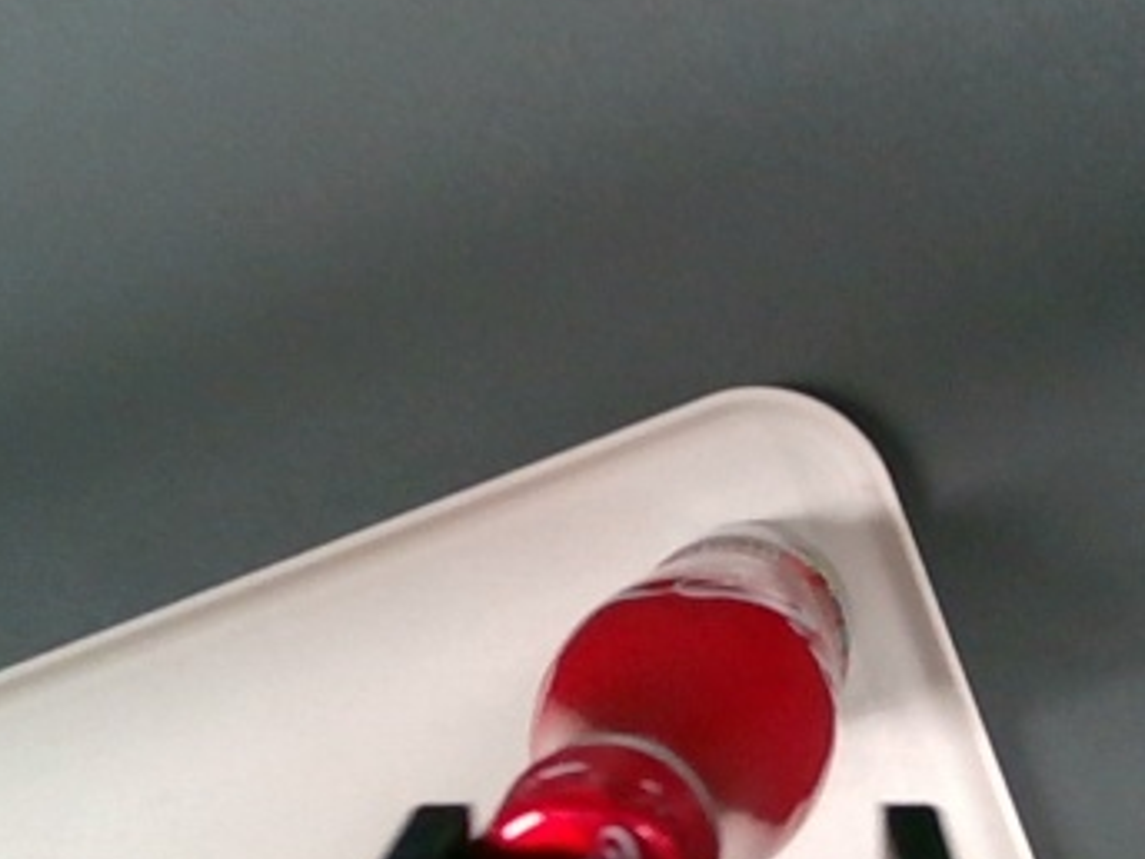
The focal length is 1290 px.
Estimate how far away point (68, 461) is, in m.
0.338
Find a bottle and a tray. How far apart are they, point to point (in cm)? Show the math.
Bottle: pixel (684, 717), depth: about 17.9 cm
Tray: pixel (168, 794), depth: about 33.5 cm
Difference in the image plane: about 15.3 cm
Depth difference = 33.5 - 17.9 = 15.6 cm
Distance = sqrt(difference in the image plane^2 + depth difference^2) = sqrt(15.3^2 + 15.6^2) = 21.9 cm
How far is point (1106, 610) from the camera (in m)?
0.315
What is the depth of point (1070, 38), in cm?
31.8
